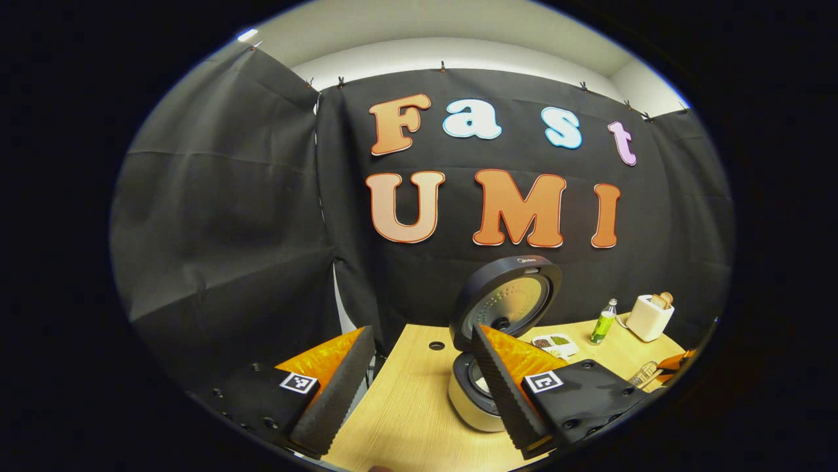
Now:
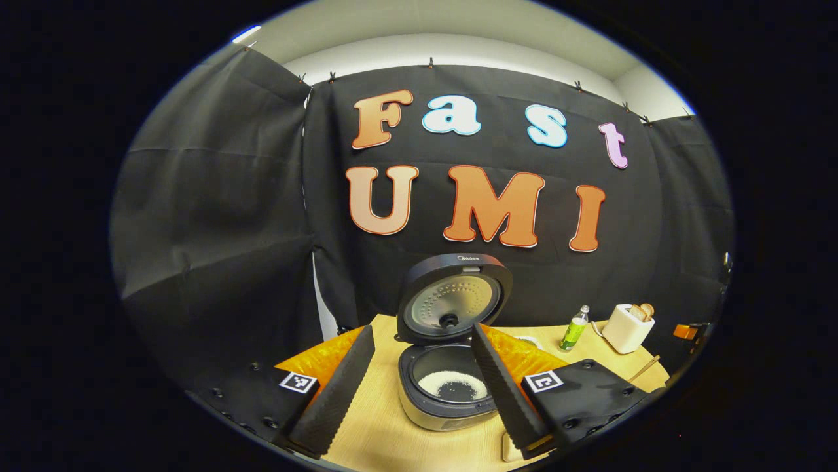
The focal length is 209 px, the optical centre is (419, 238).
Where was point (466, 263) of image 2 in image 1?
[527, 265]
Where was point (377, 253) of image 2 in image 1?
[404, 262]
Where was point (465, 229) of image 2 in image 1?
[494, 232]
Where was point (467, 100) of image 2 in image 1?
[485, 104]
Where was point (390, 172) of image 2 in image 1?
[415, 178]
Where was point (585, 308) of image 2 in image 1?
[613, 301]
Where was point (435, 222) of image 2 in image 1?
[463, 227]
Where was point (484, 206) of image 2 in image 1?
[512, 209]
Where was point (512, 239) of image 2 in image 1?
[539, 240]
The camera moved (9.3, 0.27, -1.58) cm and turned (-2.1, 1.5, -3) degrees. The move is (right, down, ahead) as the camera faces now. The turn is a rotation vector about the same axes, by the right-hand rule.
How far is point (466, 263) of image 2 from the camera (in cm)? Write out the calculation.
Match in image 1: (527, 265)
Lens distortion: too large to triangulate
Estimated depth ≈ 33.6 cm
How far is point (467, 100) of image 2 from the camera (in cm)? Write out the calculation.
Match in image 1: (485, 104)
Lens distortion: too large to triangulate
Estimated depth ≈ 69.2 cm
